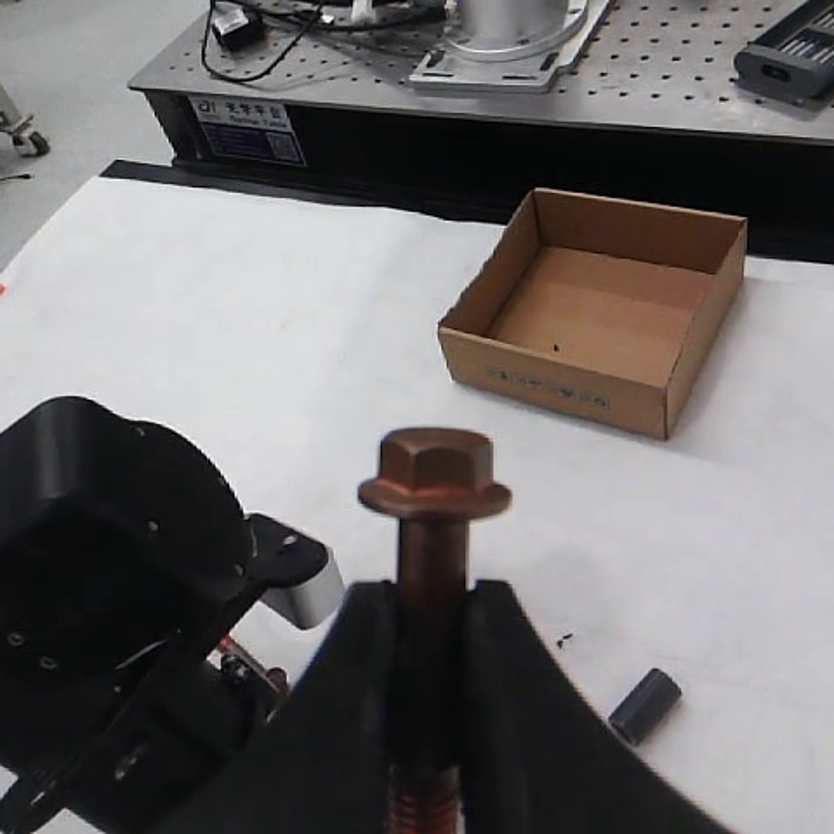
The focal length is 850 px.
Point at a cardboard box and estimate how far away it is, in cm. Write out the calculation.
Pixel: (589, 317)
Edges: (481, 270), (716, 332)
Size in pixels = √((716 − 481)² + (332 − 270)²) = 243 px
True size ≈ 15.5 cm
Depth = focal length × true size / size in pixels = 850 × 15.5 / 243 = 54.2 cm
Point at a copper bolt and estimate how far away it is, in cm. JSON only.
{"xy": [436, 485], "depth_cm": 10.2}
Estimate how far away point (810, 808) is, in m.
0.37
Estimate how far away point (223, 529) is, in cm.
26.2
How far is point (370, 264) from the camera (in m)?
0.67
